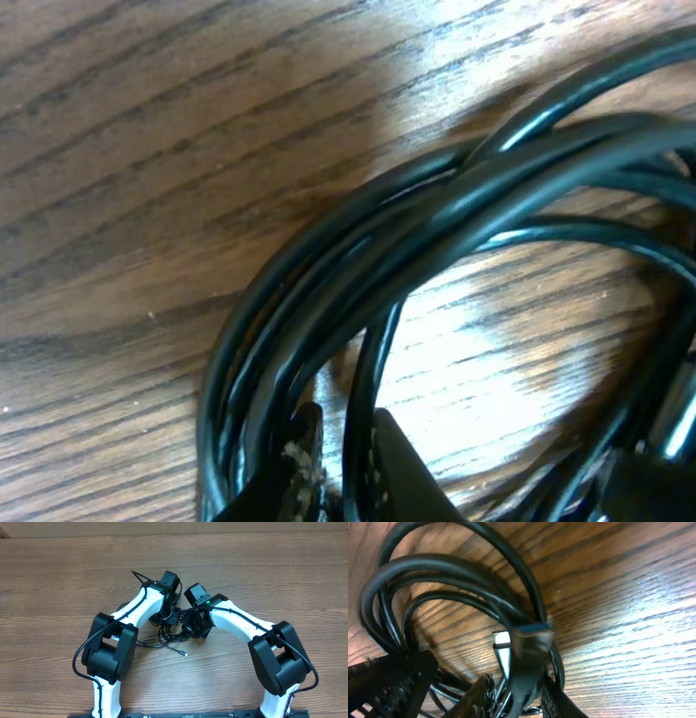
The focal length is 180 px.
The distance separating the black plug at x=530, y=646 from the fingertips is 3.2cm.
